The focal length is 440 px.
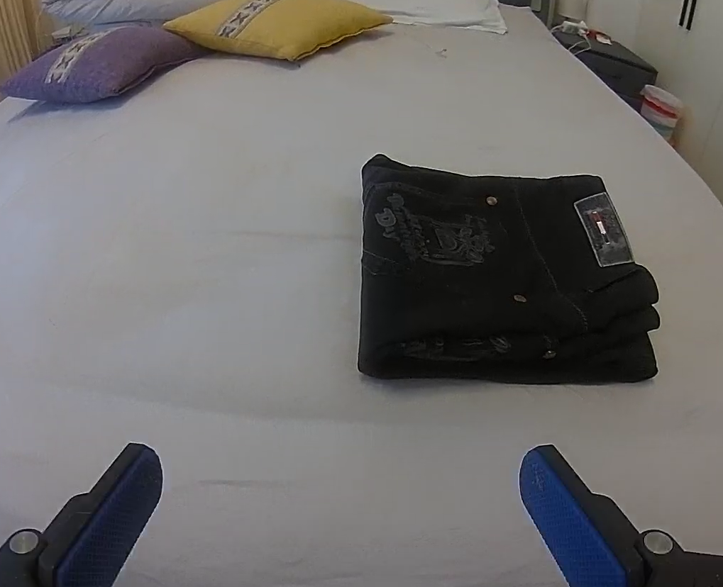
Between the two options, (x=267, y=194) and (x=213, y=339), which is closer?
(x=213, y=339)

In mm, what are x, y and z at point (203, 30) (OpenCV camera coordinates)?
(-357, -624, 833)

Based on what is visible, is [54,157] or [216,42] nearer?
[54,157]

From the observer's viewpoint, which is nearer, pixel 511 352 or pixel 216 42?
pixel 511 352

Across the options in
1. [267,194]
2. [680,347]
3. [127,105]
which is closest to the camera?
[680,347]

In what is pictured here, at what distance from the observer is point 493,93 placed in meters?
0.722

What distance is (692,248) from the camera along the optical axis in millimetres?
431

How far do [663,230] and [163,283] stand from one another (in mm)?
570

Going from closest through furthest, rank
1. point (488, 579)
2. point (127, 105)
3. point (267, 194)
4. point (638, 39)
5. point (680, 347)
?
point (488, 579), point (680, 347), point (267, 194), point (127, 105), point (638, 39)

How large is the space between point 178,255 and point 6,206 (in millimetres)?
369

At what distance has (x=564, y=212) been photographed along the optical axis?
34.4 centimetres

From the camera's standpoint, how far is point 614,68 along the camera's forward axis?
4.885 feet

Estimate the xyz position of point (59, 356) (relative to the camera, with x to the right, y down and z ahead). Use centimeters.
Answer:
(-25.0, 4.8, 29.5)

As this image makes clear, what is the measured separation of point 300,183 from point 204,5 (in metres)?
1.153

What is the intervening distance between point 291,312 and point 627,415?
269mm

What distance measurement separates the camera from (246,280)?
355mm

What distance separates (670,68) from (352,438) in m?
2.246

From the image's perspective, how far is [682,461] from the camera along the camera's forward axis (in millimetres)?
239

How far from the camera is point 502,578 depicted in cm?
19.3

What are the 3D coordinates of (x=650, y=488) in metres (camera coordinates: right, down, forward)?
(0.201, 0.128, 0.226)

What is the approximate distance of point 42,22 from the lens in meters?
1.468

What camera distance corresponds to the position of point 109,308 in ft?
1.091

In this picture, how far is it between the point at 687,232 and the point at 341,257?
18.12 inches
